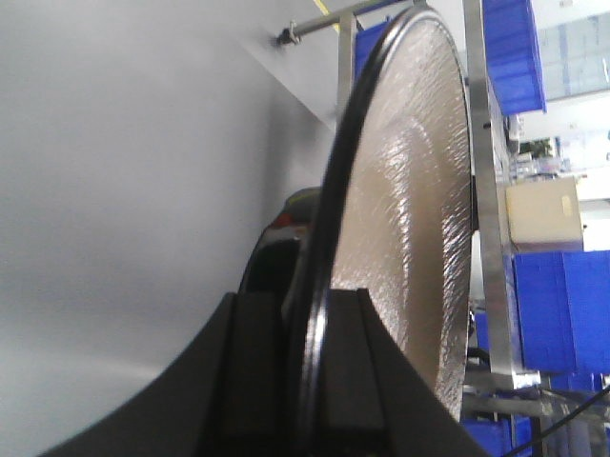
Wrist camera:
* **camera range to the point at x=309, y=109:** 92 in
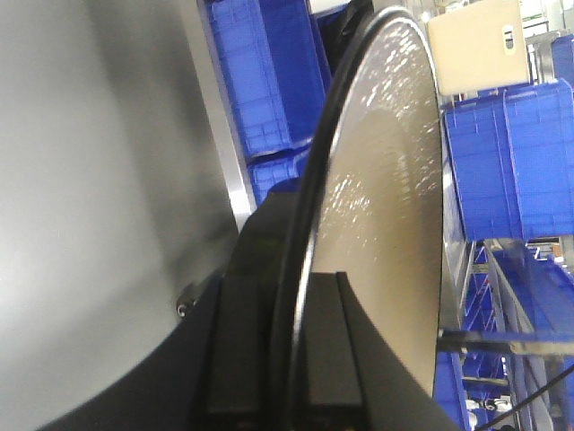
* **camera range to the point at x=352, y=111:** 6 in
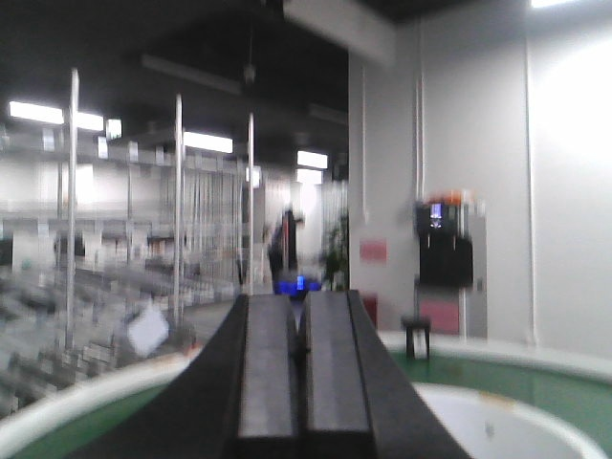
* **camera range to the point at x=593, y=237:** 128 in
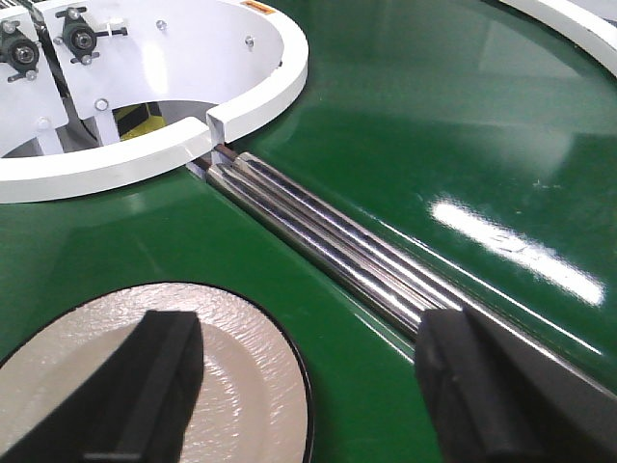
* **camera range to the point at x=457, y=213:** 21 in
